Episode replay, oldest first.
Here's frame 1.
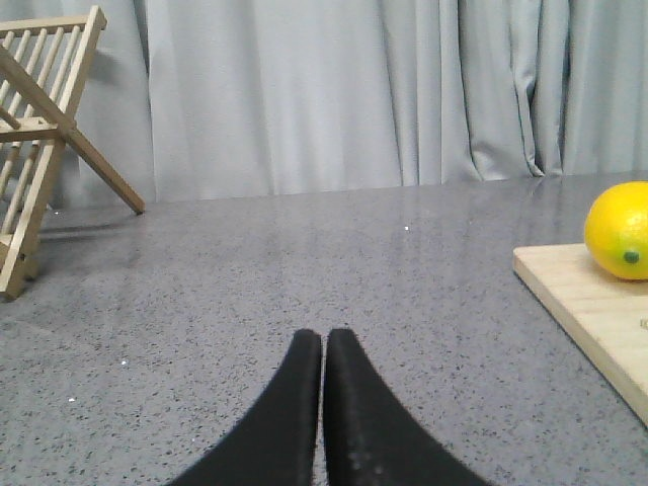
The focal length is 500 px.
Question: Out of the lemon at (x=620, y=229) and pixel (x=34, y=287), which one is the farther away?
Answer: Pixel (x=34, y=287).

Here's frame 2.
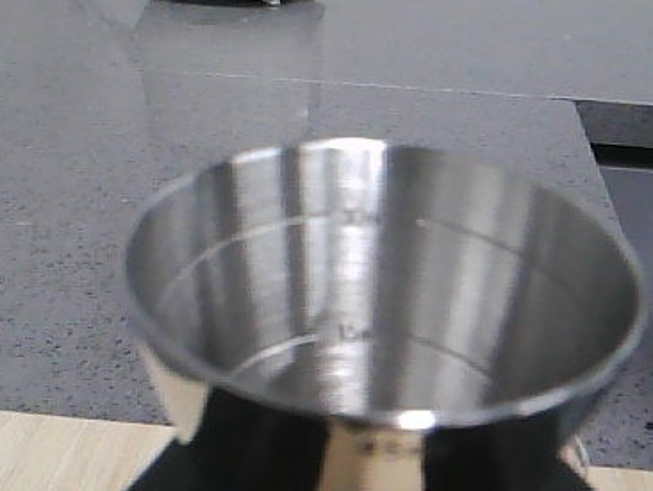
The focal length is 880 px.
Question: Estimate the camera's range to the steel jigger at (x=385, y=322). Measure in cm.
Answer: 12.4 cm.

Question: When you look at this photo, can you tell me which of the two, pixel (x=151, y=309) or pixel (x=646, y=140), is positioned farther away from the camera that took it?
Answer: Pixel (x=646, y=140).

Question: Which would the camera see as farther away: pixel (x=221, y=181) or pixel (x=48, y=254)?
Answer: Pixel (x=48, y=254).

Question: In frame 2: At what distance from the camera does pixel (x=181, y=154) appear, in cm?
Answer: 58.2 cm.

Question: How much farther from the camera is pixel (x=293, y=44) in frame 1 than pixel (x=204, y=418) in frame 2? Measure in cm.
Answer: 62.7 cm.

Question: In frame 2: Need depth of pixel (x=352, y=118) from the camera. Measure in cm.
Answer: 65.3 cm.

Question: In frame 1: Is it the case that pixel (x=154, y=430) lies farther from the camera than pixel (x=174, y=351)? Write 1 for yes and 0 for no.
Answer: 0

